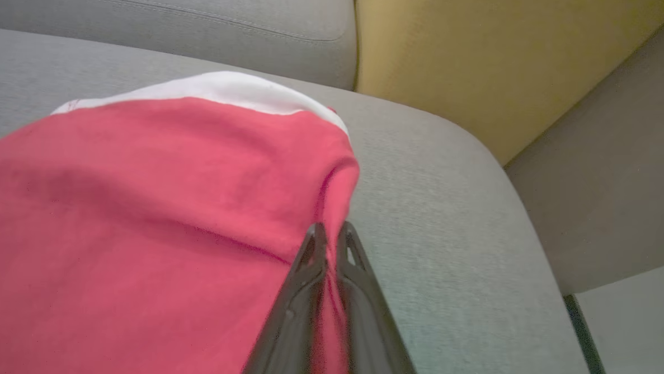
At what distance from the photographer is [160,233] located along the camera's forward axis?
144mm

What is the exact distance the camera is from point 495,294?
19.3 cm

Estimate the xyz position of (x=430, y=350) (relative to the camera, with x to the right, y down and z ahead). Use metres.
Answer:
(0.058, 0.096, 0.155)

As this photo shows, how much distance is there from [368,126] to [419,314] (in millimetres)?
177

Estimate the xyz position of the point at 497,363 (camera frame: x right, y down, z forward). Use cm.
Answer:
(10.4, 11.0, 16.2)

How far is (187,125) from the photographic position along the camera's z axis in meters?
0.18

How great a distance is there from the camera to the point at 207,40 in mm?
391

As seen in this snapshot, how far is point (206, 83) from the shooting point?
20.0 cm

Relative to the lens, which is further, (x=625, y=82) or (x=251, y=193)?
(x=625, y=82)

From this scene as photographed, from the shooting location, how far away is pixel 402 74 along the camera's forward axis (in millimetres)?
398

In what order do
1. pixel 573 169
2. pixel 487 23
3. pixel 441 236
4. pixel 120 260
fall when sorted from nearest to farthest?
pixel 120 260
pixel 441 236
pixel 487 23
pixel 573 169

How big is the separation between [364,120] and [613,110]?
14.92 inches

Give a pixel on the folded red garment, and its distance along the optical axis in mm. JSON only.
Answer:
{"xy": [137, 208], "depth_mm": 143}

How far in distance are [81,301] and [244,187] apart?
9.2cm

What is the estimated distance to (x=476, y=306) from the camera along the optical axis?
0.18m

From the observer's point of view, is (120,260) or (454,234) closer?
(120,260)

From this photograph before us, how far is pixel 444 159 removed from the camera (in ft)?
0.91

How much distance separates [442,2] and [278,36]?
22.0cm
